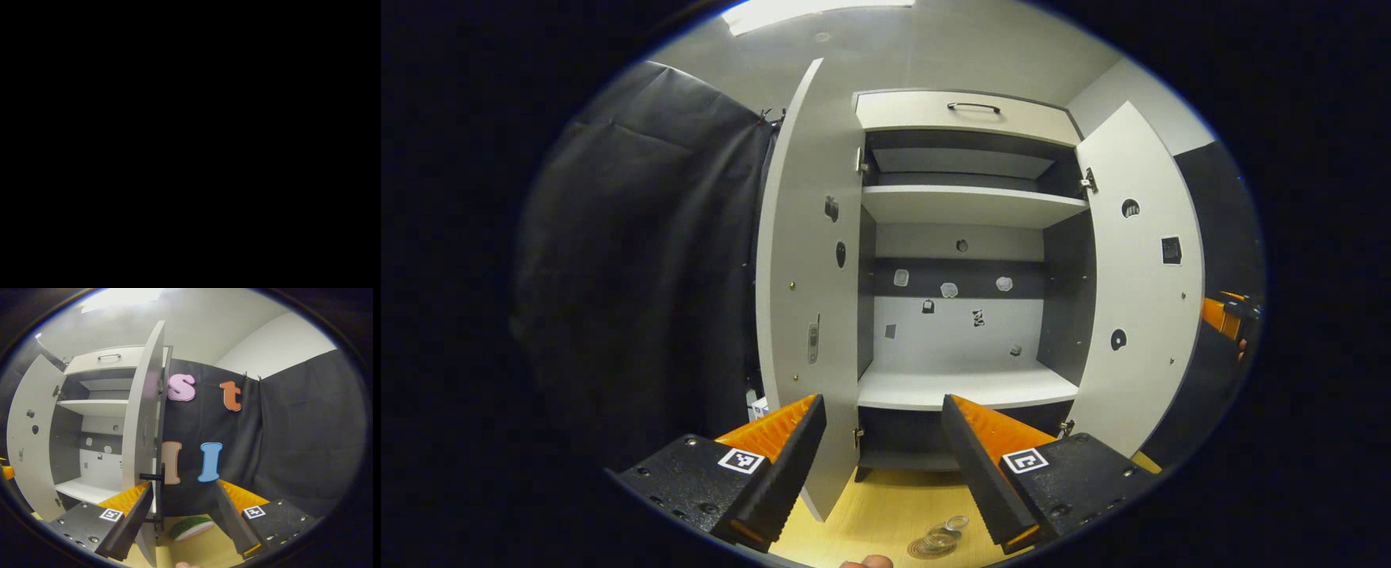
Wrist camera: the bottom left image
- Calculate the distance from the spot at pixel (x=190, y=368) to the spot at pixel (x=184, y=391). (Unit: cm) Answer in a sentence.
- The direct distance between the spot at pixel (x=190, y=368) and the spot at pixel (x=184, y=391) works out to 27.8 centimeters.
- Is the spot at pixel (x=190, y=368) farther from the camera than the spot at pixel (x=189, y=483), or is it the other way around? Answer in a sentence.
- Between the spot at pixel (x=190, y=368) and the spot at pixel (x=189, y=483), the more distant from the lens is the spot at pixel (x=190, y=368).
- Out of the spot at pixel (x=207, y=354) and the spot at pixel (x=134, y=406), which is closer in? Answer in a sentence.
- Of the spot at pixel (x=207, y=354) and the spot at pixel (x=134, y=406), the one in front from the camera's view is the spot at pixel (x=134, y=406).
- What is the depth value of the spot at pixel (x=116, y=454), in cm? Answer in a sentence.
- The camera is separated from the spot at pixel (x=116, y=454) by 58.6 centimeters.
